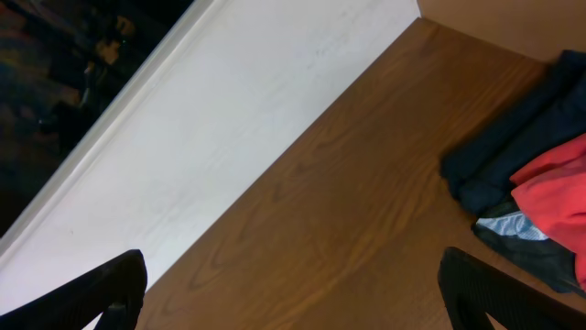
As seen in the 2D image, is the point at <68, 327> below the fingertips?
yes
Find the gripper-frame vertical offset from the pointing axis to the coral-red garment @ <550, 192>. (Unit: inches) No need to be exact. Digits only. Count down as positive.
4
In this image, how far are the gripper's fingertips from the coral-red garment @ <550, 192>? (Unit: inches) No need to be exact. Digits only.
15
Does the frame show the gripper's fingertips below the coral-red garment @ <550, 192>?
yes
